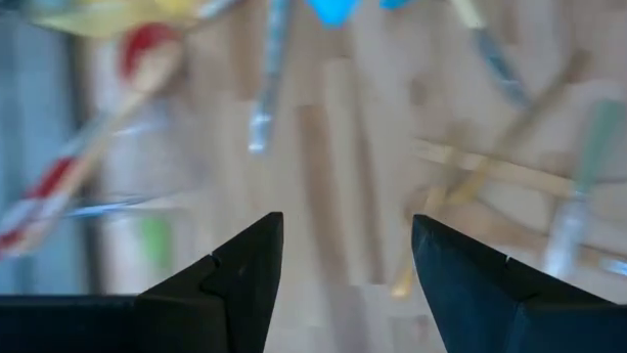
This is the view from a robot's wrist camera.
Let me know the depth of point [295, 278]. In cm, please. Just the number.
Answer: 42.3
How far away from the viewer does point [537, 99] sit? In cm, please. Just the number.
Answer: 36.0
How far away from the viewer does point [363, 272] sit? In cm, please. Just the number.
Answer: 40.3
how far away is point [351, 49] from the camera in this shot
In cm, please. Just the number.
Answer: 40.6
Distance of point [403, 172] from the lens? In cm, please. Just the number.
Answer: 39.2
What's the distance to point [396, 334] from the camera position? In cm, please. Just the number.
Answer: 39.4
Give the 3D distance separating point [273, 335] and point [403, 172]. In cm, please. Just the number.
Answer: 26.7
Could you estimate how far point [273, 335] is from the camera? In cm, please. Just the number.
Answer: 43.0
